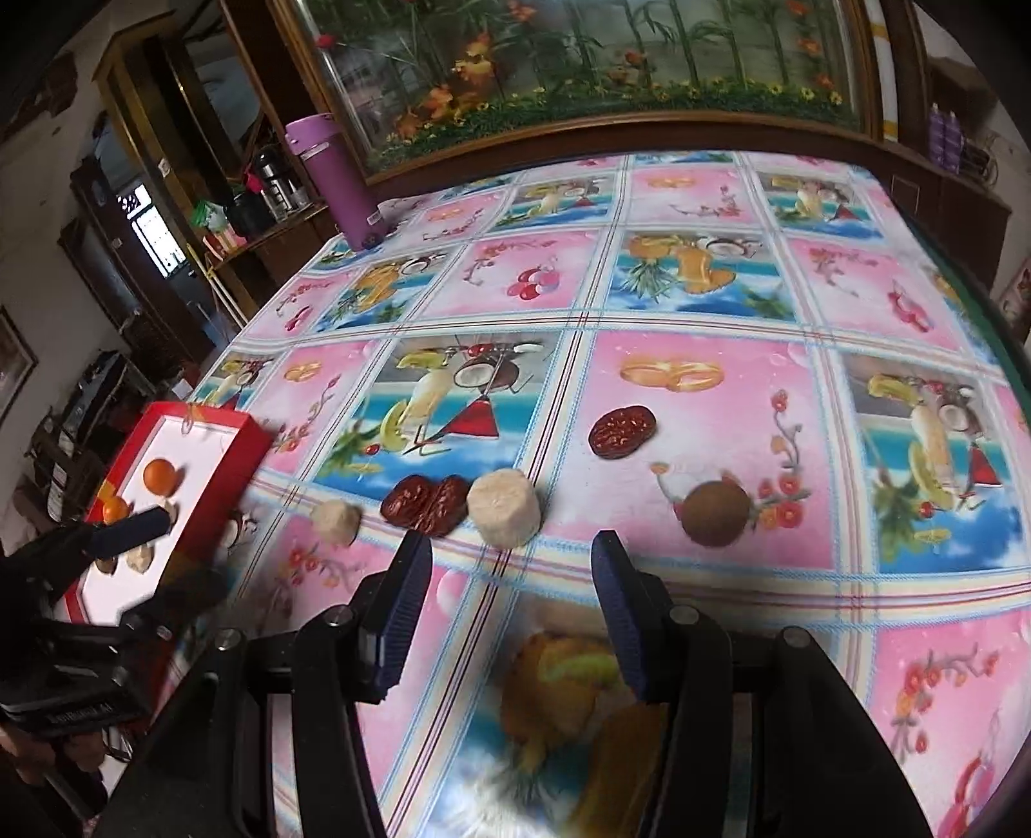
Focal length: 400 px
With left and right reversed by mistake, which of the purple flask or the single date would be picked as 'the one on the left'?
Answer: the single date
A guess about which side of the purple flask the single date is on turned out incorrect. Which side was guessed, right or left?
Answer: left
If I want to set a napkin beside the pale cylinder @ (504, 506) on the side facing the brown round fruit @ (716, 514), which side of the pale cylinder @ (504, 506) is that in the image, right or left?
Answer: right
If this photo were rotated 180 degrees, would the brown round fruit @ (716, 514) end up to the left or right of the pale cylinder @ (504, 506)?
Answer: left
